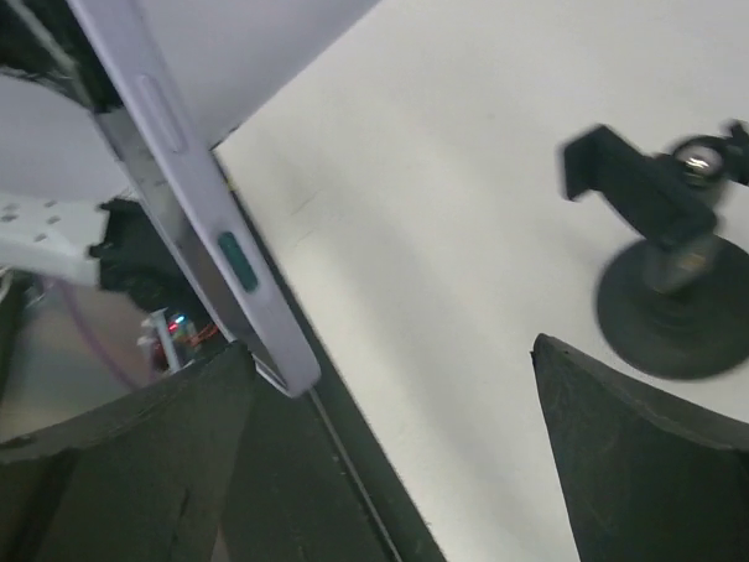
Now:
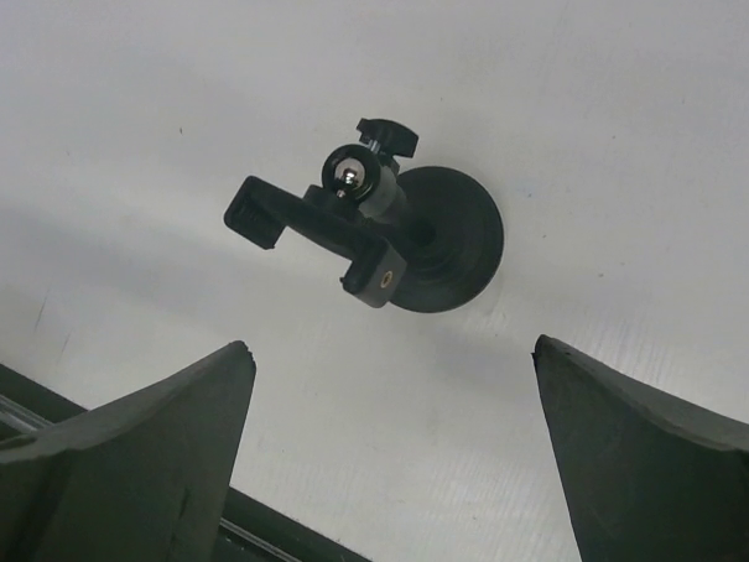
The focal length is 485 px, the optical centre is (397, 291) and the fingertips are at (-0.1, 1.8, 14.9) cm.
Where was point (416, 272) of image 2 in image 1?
[650, 322]
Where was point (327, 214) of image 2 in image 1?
[665, 176]
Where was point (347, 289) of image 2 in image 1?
[658, 243]
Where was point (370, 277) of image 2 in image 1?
[686, 243]
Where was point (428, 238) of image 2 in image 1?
[684, 300]
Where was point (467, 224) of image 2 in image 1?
[731, 308]
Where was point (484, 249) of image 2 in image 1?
[736, 341]
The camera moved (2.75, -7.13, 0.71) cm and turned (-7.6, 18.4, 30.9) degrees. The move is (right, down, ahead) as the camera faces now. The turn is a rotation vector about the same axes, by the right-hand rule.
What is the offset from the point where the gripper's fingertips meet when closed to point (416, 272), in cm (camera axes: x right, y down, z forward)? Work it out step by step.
Same point in image 1: (650, 322)
Lens distortion: small
Corrected for the turn = (650, 322) rotated by (7.6, -18.4, -30.9) degrees = (450, 176)
Disparity in y = 176 - 272 = -96 px
Pixels from centre = 176 - 291 = -115 px
Depth = (focal length * move down - pixels from centre * move ahead) / disparity = (485 * (-7.13) - (-115) * 0.71) / (-96) = (-3458.05 - (-81.65)) / (-96) = -3376.4 / (-96) = 35.2 cm
Right of the camera = (x - centre x) * depth / focal length = (416 - 397) * 35.2 / 485 = 1.4 cm
Down from the camera = (y - centre y) * depth / focal length = (272 - 291) * 35.2 / 485 = -1.4 cm
From the fingertips = (right, down, depth) - fingertips = (1.4, -1.4, 35.2) - (-0.1, 1.8, 14.9) = (1.5, -3.2, 20.3) cm
Between the fingers? no
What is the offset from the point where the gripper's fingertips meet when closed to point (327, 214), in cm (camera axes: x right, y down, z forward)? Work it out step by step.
Same point in image 1: (665, 176)
Lens distortion: small
Corrected for the turn = (665, 176) rotated by (7.6, -18.4, -30.9) degrees = (396, 43)
Disparity in y = 43 - 214 = -171 px
Pixels from centre = 43 - 291 = -248 px
Depth = (focal length * move down - pixels from centre * move ahead) / disparity = (485 * (-7.13) - (-248) * 0.71) / (-171) = (-3458.05 - (-176.08)) / (-171) = -3281.97 / (-171) = 19.2 cm
Right of the camera = (x - centre x) * depth / focal length = (327 - 397) * 19.2 / 485 = -2.8 cm
Down from the camera = (y - centre y) * depth / focal length = (214 - 291) * 19.2 / 485 = -3.0 cm
From the fingertips = (right, down, depth) - fingertips = (-2.8, -3.0, 19.2) - (-0.1, 1.8, 14.9) = (-2.7, -4.8, 4.3) cm
Between the fingers? no
